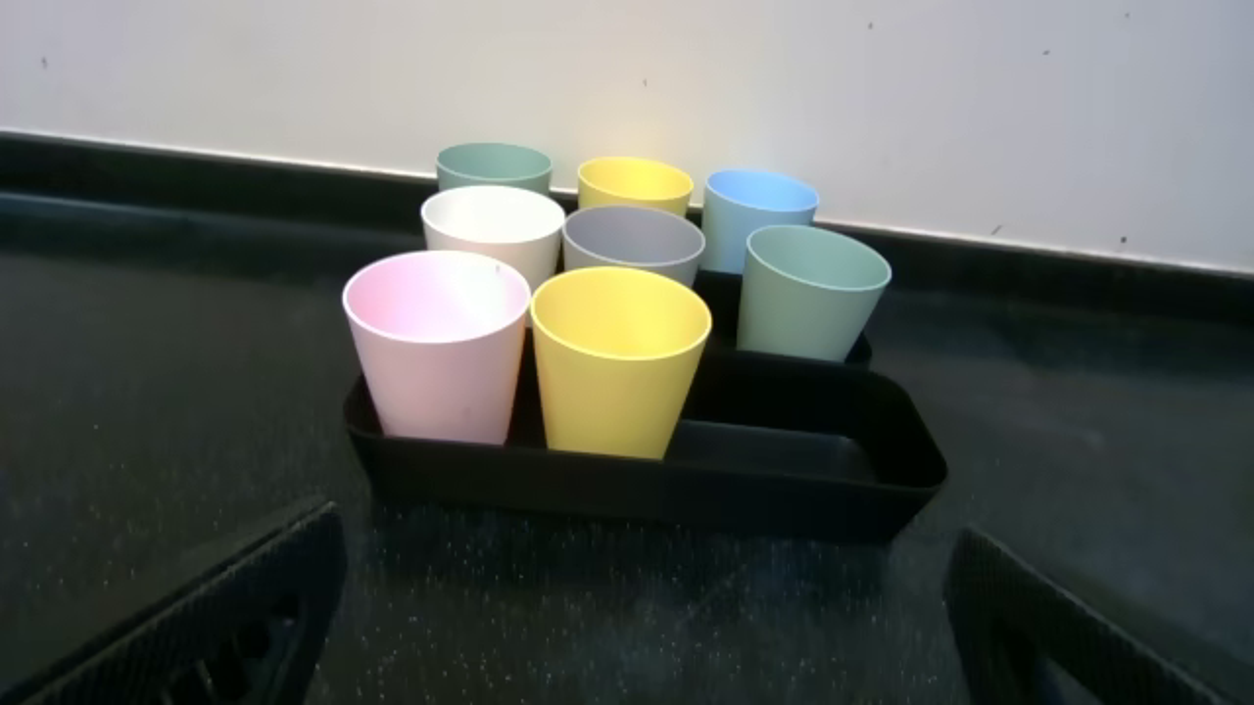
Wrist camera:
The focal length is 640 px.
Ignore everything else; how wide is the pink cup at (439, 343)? About 6.3 centimeters across.
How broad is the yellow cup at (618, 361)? It measures about 6.4 centimeters.
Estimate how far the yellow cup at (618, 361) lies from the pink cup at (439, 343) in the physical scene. Close to 6.6 centimeters.
